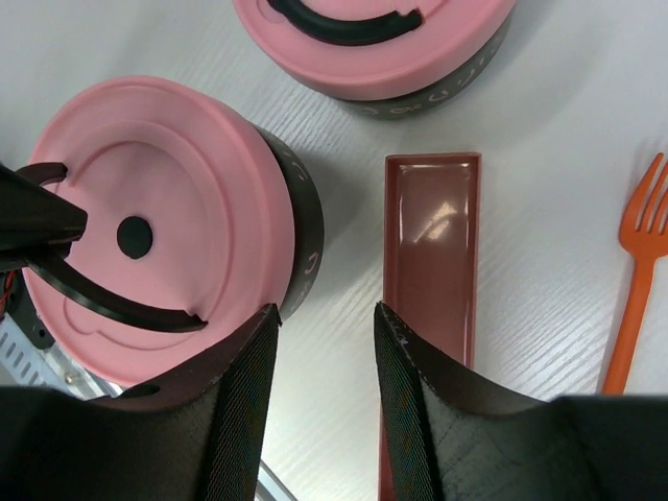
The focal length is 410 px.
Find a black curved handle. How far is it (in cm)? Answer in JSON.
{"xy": [353, 33], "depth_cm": 15.5}
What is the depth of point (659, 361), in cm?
19.4
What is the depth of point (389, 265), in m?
0.224
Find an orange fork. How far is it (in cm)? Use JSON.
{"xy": [643, 235], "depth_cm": 19.0}
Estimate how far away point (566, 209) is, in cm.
20.2
